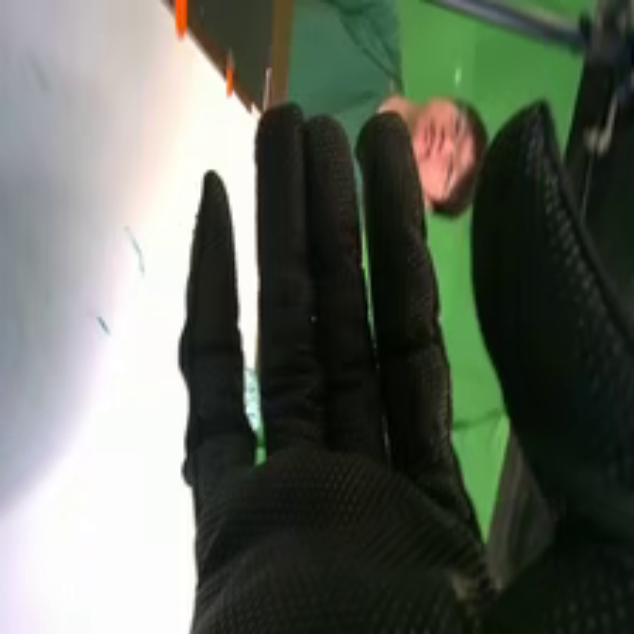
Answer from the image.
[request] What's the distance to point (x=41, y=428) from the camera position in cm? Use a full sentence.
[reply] Measured from the camera, point (x=41, y=428) is 11.4 centimeters away.
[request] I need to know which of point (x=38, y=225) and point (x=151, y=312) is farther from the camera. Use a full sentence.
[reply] Between point (x=38, y=225) and point (x=151, y=312), the more distant from the lens is point (x=151, y=312).
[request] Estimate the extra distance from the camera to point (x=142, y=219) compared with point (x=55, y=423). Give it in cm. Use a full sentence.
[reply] The depth of point (x=142, y=219) exceeds that of point (x=55, y=423) by 4.2 centimeters.
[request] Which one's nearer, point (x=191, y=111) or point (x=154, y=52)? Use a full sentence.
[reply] In this photo, of point (x=191, y=111) and point (x=154, y=52), the one closer to the camera is point (x=154, y=52).
